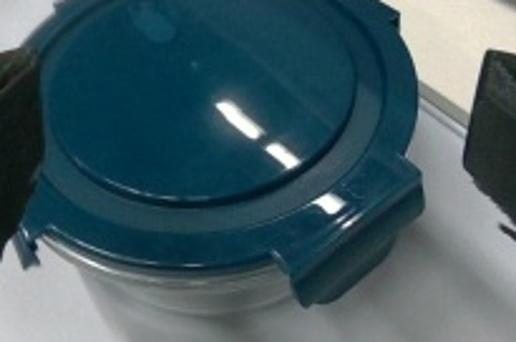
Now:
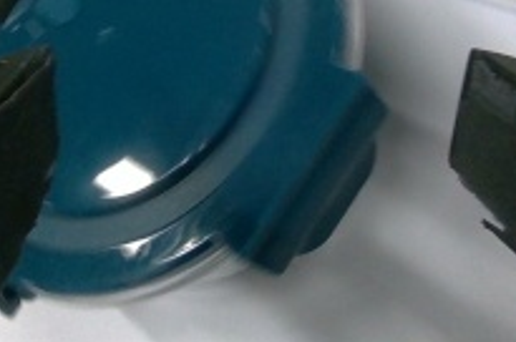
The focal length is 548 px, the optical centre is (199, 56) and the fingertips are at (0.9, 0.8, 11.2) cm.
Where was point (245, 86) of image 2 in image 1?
[317, 149]
